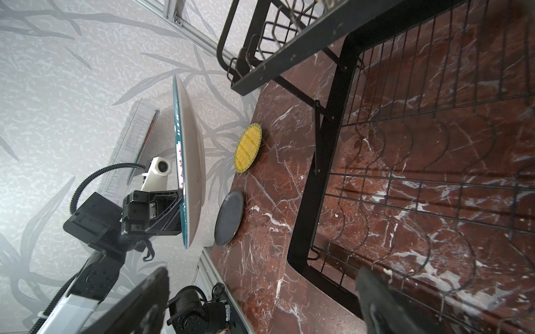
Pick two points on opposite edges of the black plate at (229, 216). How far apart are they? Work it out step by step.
Actual size: about 19.1 cm
Edge pixels: (221, 245), (238, 189)
Size in the image = sqrt((238 - 221)^2 + (245 - 189)^2) = 59 px
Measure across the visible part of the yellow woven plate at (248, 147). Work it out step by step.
Actual size: about 17.9 cm
Edge pixels: (239, 172), (256, 123)
Size in the image = sqrt((256 - 239)^2 + (172 - 123)^2) = 52 px
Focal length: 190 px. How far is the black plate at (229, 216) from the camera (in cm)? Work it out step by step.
Depth = focal length * actual size / size in the image = 190 * 19.1 / 59 = 61.5 cm
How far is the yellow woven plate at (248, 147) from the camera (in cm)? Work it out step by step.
Depth = focal length * actual size / size in the image = 190 * 17.9 / 52 = 65.4 cm
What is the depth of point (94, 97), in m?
0.590
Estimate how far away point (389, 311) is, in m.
0.071
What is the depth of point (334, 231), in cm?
33.9
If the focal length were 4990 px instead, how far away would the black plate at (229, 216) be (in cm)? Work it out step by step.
Depth = focal length * actual size / size in the image = 4990 * 19.1 / 59 = 1615.4 cm
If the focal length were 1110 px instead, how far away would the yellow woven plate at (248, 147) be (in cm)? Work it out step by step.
Depth = focal length * actual size / size in the image = 1110 * 17.9 / 52 = 382.1 cm
